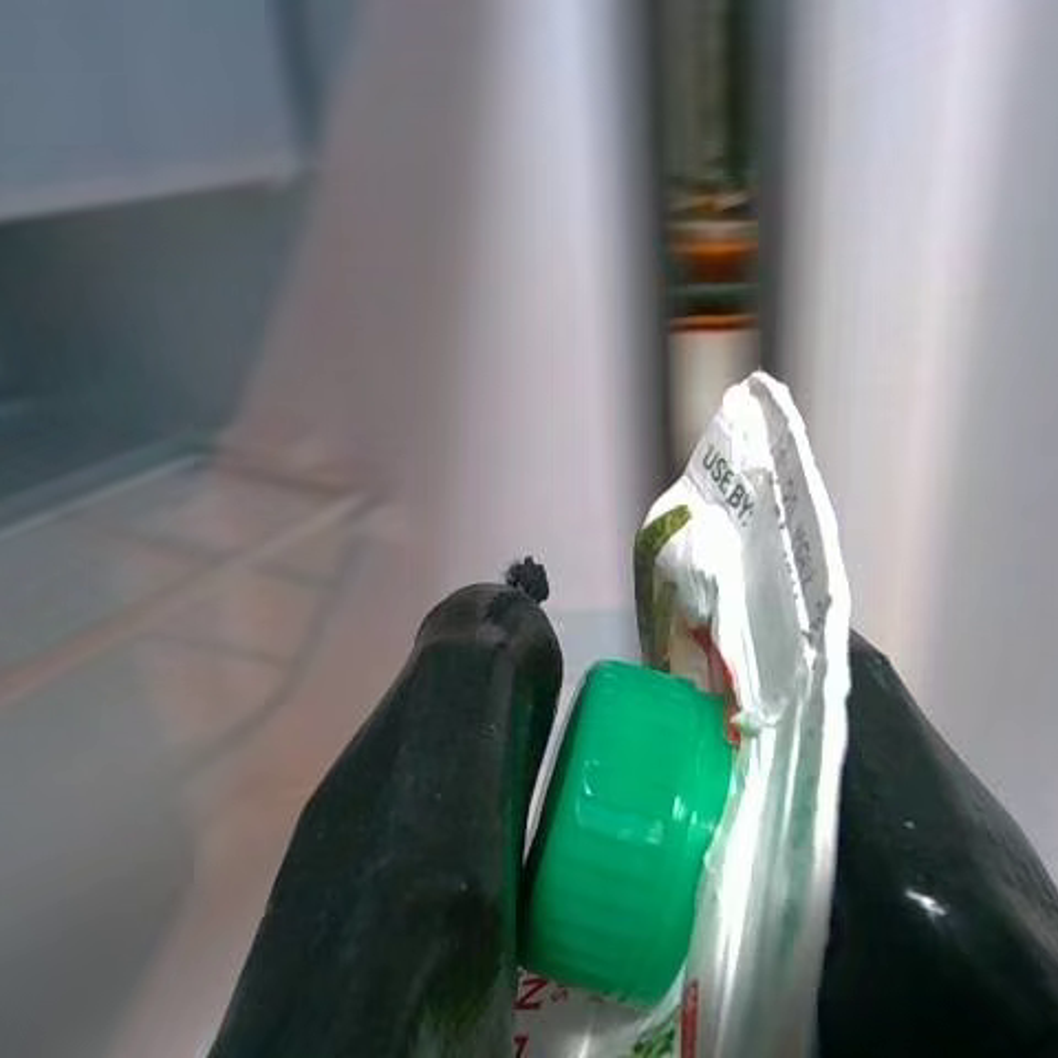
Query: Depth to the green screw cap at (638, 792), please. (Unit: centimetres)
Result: 7.4 centimetres.
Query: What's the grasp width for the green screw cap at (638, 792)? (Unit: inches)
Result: 0.5 inches.
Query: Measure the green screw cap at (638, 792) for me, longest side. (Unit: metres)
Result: 0.027 metres.
